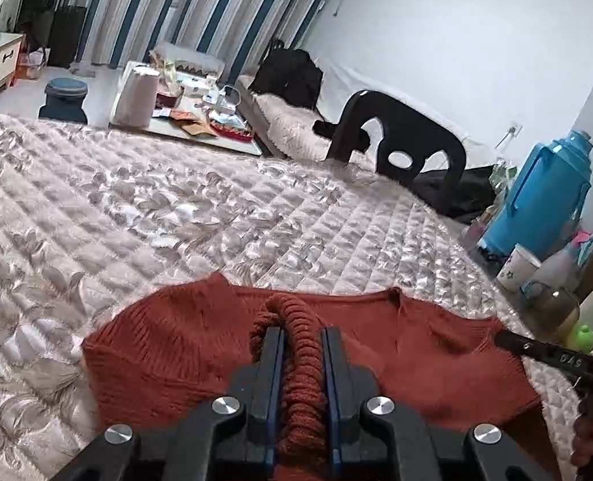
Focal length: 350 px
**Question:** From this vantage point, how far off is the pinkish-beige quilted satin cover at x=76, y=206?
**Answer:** Close to 26.6 cm.

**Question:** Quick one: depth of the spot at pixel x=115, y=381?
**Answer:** I'd estimate 14.6 cm.

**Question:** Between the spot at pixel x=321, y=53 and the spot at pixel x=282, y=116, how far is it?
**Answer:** approx 176.5 cm

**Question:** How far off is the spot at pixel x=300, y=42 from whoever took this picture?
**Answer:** Approximately 394.8 cm.

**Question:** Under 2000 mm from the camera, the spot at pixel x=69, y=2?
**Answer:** Nope

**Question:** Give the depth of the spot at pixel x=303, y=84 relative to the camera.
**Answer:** Estimated at 300.2 cm.

